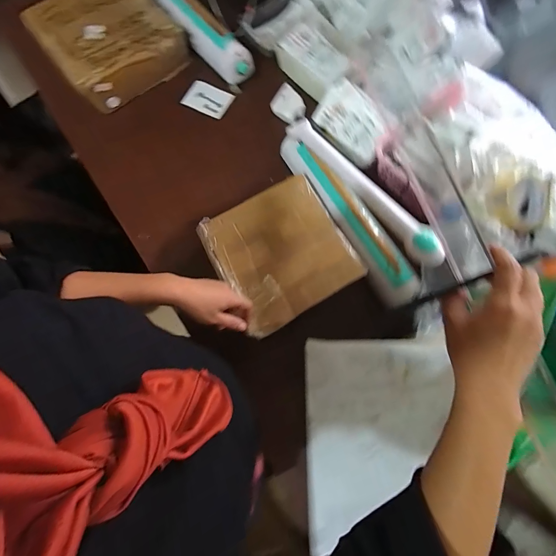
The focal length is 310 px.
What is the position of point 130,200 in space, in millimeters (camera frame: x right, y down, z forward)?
(-319, -171, 693)

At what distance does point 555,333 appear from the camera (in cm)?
48.8

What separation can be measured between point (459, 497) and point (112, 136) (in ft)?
2.85

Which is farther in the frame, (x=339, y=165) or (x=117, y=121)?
(x=117, y=121)

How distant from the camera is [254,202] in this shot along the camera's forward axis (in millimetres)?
584

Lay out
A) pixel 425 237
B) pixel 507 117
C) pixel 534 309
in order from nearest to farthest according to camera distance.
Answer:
pixel 534 309, pixel 425 237, pixel 507 117

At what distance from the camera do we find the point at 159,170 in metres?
0.72

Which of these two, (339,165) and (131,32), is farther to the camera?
(131,32)

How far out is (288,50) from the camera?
0.68 metres

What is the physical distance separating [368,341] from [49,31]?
94.3 cm

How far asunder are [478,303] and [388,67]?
55.2cm

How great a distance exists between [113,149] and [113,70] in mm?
163

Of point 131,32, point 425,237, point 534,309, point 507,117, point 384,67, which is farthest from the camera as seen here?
point 131,32

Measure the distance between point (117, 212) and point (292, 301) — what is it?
0.43 meters

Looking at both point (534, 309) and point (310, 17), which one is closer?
point (534, 309)

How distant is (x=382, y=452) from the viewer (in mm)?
552

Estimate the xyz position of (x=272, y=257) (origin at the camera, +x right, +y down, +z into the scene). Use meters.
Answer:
(-0.007, -0.039, 0.559)

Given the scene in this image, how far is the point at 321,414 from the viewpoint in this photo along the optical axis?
545 mm

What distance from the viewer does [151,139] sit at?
736 millimetres

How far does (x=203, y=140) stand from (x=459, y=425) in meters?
0.73

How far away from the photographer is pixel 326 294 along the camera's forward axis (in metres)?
0.55

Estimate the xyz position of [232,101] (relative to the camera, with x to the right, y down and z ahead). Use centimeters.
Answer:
(-10.8, -42.8, 73.8)

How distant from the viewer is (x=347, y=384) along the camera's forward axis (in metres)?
0.52
